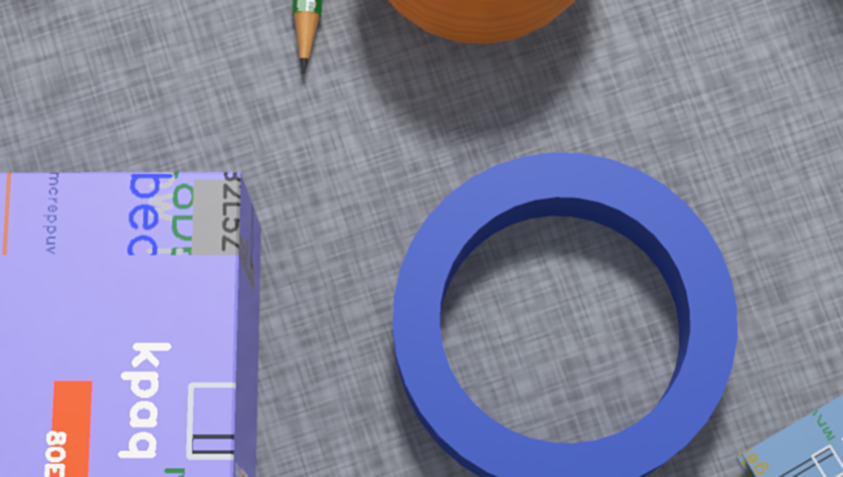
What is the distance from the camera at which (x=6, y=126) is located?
571mm

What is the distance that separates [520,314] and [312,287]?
67 mm

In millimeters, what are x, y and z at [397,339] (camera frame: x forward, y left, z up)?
(530, 7, -30)

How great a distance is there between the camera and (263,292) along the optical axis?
0.558 meters

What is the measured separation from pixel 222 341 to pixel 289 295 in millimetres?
73

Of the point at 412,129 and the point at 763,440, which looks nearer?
the point at 763,440

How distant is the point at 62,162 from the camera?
0.568m

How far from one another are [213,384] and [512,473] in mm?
97

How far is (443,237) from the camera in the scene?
0.538 m

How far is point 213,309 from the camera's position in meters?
0.489

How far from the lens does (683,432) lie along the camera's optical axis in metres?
0.523

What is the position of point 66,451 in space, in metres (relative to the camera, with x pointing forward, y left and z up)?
(0.480, 0.097, -0.058)

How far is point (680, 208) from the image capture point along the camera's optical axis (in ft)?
1.770

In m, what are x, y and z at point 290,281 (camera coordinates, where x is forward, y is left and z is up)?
(0.559, 0.042, -0.014)

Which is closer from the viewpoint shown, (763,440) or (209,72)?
(763,440)

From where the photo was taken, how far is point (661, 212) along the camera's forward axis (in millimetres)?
539

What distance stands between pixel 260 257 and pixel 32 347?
3.79 inches

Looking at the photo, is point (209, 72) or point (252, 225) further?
point (209, 72)

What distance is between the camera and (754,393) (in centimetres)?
55.0

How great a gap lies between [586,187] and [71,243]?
158 mm
